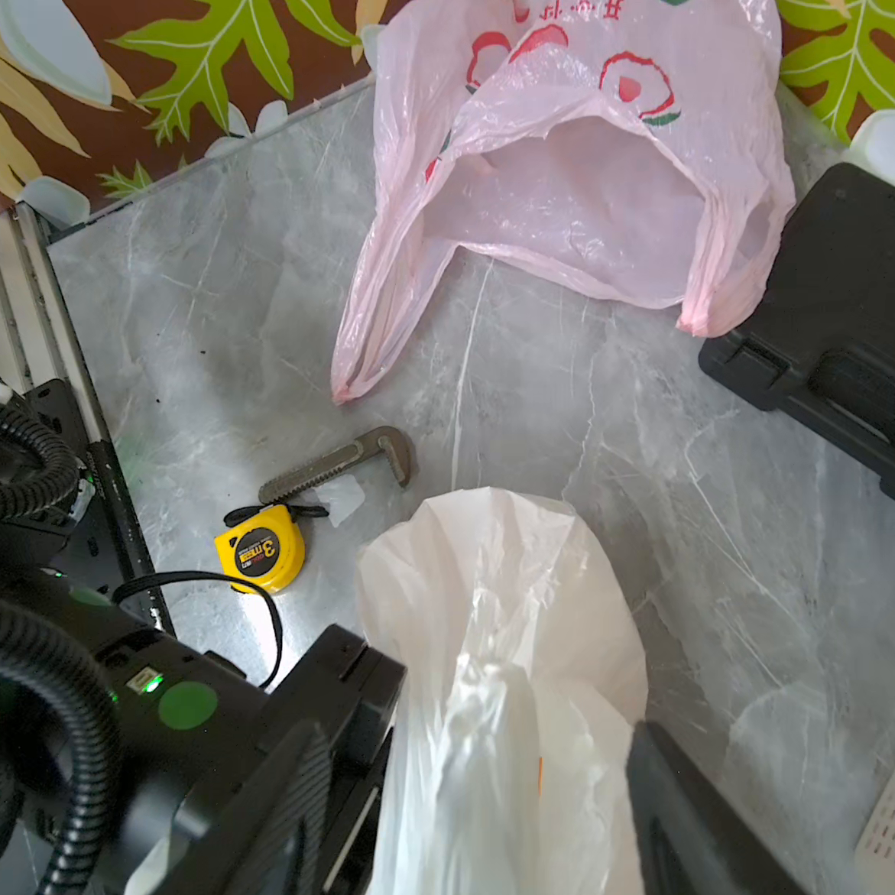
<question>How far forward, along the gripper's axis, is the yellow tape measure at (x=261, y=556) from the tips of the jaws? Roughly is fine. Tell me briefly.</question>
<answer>About 10 inches along the axis.</answer>
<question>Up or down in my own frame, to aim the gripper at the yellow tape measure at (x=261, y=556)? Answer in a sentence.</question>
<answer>Go down.</answer>
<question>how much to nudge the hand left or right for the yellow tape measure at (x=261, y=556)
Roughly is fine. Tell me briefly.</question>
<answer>Best guess: 6 inches to the left.</answer>
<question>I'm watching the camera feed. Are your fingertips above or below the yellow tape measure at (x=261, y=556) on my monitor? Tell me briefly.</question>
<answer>The fingertips appear below the yellow tape measure at (x=261, y=556) in the image.</answer>
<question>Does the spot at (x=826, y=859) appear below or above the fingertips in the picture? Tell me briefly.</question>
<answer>In the picture, the spot at (x=826, y=859) is below the fingertips.</answer>
